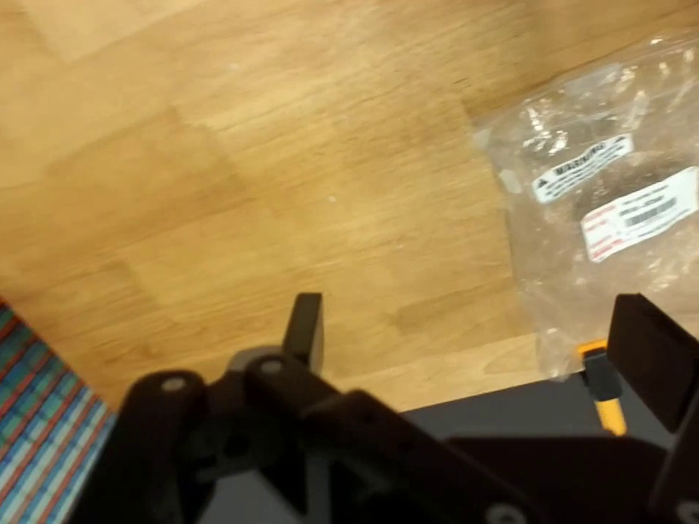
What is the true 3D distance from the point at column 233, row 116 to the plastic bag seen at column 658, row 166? 34.6 centimeters
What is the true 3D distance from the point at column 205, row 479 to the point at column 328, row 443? 3.7 centimeters
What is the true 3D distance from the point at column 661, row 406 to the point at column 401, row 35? 32.8 centimeters
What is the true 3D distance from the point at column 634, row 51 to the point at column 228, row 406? 39.6 centimeters
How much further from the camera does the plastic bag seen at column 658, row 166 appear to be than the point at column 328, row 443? 33.1 centimeters
